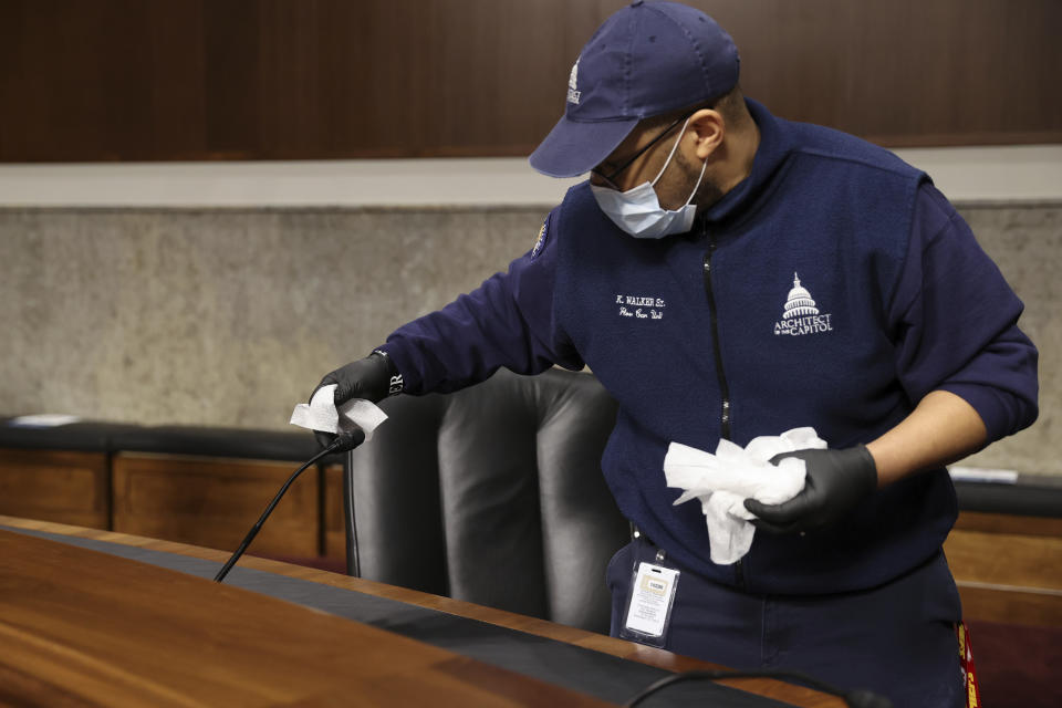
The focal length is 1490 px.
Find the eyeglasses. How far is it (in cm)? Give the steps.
Position in the image: (638, 154)
Endpoints: (604, 179), (695, 111)
Size in pixels = sqrt((695 - 604)**2 + (179 - 111)**2) = 114 px
Real size ~ 13.2 cm
Distance from the camera = focal length * real size / size in pixels = 1490 * 13.2 / 114 = 172.5 cm
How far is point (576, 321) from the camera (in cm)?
180.7
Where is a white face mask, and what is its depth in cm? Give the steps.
Position in the image: (647, 206)
Endpoints: (605, 215), (696, 193)
Size in pixels = sqrt((696 - 605)**2 + (215 - 193)**2) = 94 px
Real size ~ 10.8 cm
Distance from the camera = focal length * real size / size in pixels = 1490 * 10.8 / 94 = 171.2 cm
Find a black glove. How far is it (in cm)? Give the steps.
Position in the image: (820, 490)
Endpoints: (756, 527), (873, 459)
Size in pixels = sqrt((873 - 756)**2 + (527 - 459)**2) = 135 px
Real size ~ 13.7 cm
Distance from the camera = focal length * real size / size in pixels = 1490 * 13.7 / 135 = 151.2 cm
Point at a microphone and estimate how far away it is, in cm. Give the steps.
Position in the image: (331, 449)
Endpoints: (214, 580), (354, 428)
Size in pixels = sqrt((354 - 214)**2 + (580 - 428)**2) = 207 px
Real size ~ 24.2 cm
Distance from the camera = focal length * real size / size in pixels = 1490 * 24.2 / 207 = 174.2 cm
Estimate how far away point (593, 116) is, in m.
1.673
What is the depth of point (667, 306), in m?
1.730
